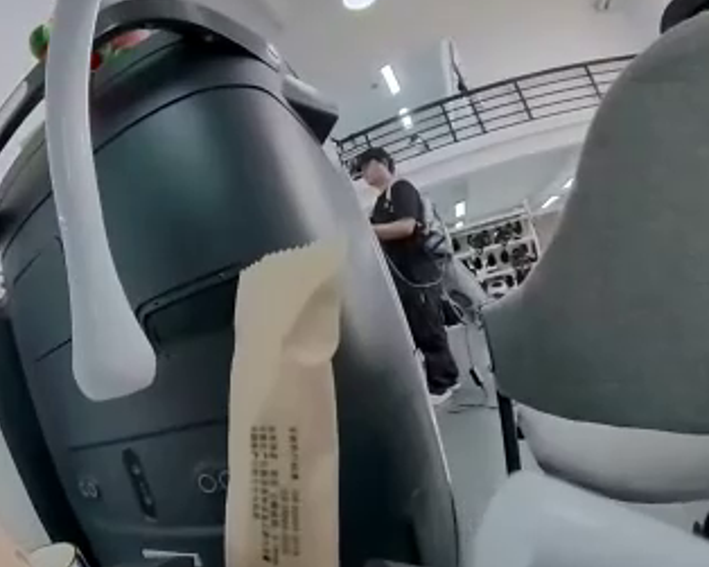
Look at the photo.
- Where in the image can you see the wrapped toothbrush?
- 285,430
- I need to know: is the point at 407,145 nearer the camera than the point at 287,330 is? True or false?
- False.
